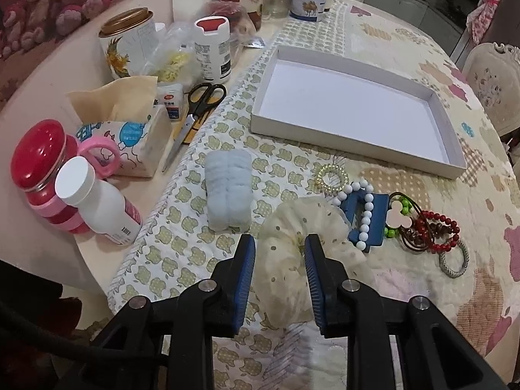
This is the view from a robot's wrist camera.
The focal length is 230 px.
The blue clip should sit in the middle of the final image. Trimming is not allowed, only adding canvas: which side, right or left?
Right
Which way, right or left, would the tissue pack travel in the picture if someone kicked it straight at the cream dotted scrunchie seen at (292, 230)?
Right
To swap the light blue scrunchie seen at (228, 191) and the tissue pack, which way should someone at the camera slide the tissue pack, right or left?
Right
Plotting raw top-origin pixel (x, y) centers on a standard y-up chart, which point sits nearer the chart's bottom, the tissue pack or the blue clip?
The tissue pack
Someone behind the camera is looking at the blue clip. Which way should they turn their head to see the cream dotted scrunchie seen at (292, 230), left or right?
Left
